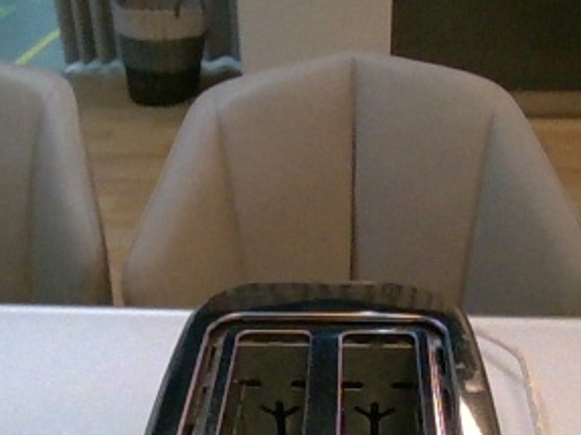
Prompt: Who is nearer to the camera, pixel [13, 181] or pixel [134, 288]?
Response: pixel [134, 288]

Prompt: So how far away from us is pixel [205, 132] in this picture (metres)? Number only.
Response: 0.891

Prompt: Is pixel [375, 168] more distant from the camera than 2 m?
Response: No

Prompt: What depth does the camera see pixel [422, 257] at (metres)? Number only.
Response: 0.922

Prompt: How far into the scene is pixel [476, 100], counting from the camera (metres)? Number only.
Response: 0.900

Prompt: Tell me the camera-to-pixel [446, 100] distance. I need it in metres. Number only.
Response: 0.900

